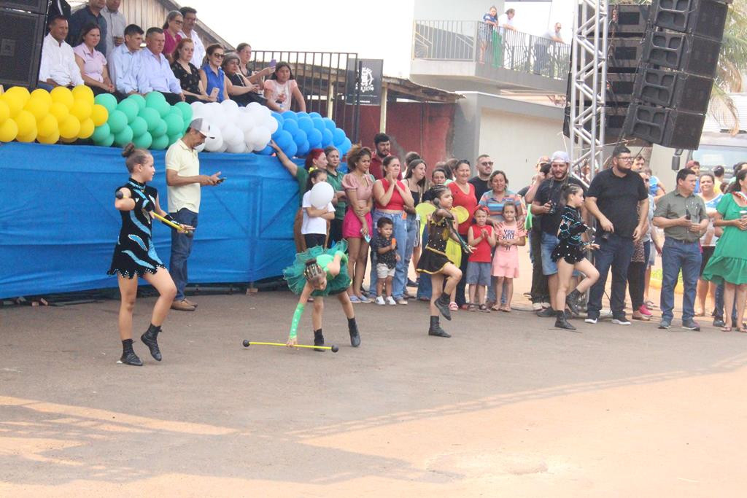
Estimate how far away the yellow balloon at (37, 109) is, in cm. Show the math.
Edges: (29, 99), (46, 114)
Physical size ≈ 20.7 cm
Size in pixels = √((46 − 29)² + (114 − 99)²) = 23 px
Focal length ≈ 1070 px
Depth = focal length × physical size ÷ size in pixels = 1070 × 20.7 ÷ 23 = 963.0 cm
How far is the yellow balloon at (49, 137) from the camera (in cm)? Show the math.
Edges: (37, 136), (60, 136)
Physical size ≈ 22.3 cm
Size in pixels = 60 − 37 = 23 px
Depth = focal length × physical size ÷ size in pixels = 1070 × 22.3 ÷ 23 = 1037.4 cm
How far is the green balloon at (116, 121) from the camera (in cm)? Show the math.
Edges: (117, 109), (117, 133)
Physical size ≈ 24.0 cm
Size in pixels = 133 − 109 = 24 px
Depth = focal length × physical size ÷ size in pixels = 1070 × 24.0 ÷ 24 = 1070.0 cm
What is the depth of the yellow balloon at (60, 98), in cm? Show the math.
Edges: (50, 97), (73, 97)
Physical size ≈ 21.7 cm
Size in pixels = 73 − 50 = 23 px
Depth = focal length × physical size ÷ size in pixels = 1070 × 21.7 ÷ 23 = 1009.5 cm
